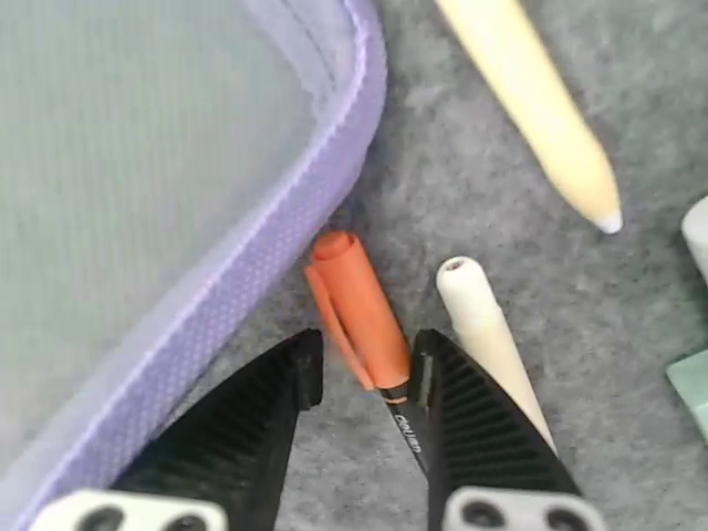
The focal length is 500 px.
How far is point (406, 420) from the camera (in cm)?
13.4
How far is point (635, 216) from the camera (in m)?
0.109
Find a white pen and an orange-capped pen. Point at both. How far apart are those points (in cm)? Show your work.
White pen: pixel (488, 331), depth ≈ 12.1 cm
Orange-capped pen: pixel (356, 311), depth ≈ 12.0 cm
Difference in the image plane ≈ 3.2 cm
Depth difference = 12.1 − 12.0 = 0.1 cm
Distance = √(difference in the image plane² + depth difference²) = √(3.2² + 0.1²) = 3.2 cm
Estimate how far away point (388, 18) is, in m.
0.095
